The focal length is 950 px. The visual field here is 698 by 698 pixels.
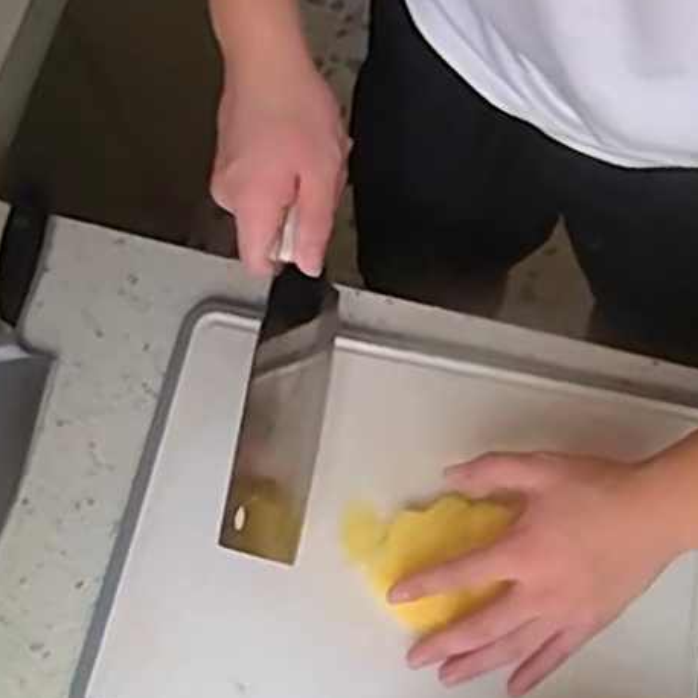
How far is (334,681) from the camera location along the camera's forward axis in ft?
1.914

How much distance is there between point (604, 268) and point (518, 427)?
26.5 centimetres

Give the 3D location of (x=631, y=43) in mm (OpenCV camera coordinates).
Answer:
(118, -127, 395)

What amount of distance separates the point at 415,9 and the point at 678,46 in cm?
27.0

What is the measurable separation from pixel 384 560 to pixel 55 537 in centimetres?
21.7

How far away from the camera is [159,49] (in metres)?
1.141

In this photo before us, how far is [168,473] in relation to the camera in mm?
627

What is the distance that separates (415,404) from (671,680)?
0.237 metres

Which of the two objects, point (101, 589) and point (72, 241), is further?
point (72, 241)

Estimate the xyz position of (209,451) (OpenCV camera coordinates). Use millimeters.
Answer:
(-91, 68, 633)

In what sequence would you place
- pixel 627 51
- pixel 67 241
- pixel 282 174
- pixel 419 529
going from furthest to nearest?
pixel 67 241, pixel 419 529, pixel 282 174, pixel 627 51

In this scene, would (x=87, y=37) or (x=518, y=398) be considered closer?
(x=518, y=398)

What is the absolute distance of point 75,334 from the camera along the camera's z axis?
0.675 m

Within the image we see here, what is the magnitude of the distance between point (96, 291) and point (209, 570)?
0.216 metres

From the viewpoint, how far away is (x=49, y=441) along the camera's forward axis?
65.2cm

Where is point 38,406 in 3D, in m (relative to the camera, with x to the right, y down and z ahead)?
(-0.208, 0.039, 0.659)

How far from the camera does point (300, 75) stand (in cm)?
52.3

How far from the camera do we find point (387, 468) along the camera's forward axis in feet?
2.043

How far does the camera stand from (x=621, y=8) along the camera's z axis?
1.249ft

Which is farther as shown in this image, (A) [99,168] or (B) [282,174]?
(A) [99,168]

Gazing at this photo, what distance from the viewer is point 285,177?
0.537 metres

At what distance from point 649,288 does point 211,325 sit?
0.394m

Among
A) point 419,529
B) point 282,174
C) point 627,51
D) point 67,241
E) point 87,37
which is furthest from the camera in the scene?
point 87,37
